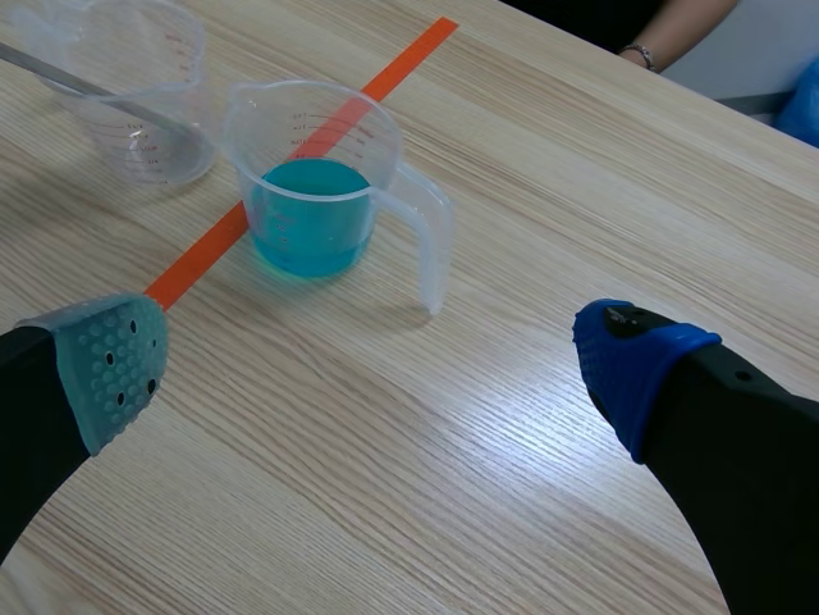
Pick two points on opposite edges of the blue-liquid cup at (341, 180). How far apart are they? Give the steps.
Physical size ≈ 11.1 cm
Opposite edges: (315, 276), (365, 97)
Apparent size = sqrt((365 - 315)^2 + (276 - 97)^2) = 186 px
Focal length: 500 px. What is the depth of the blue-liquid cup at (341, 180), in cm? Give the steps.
Depth = focal length * physical size / apparent size = 500 * 11.1 / 186 = 29.8 cm
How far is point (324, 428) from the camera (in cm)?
28.2
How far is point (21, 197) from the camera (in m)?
0.328
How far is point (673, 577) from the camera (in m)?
0.267
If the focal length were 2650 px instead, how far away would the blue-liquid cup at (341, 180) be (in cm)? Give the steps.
Depth = focal length * physical size / apparent size = 2650 * 11.1 / 186 = 158.1 cm
